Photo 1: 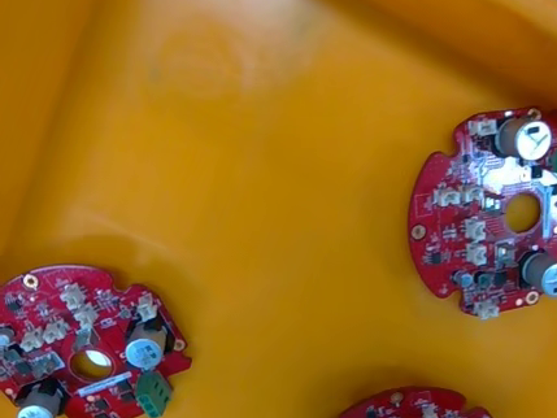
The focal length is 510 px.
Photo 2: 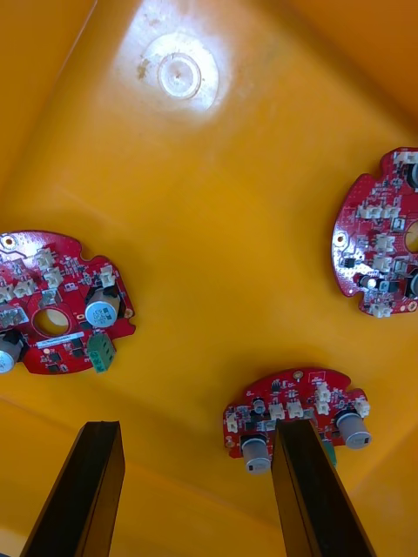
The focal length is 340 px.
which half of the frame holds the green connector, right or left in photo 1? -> left
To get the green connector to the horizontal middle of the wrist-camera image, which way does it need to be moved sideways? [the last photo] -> right
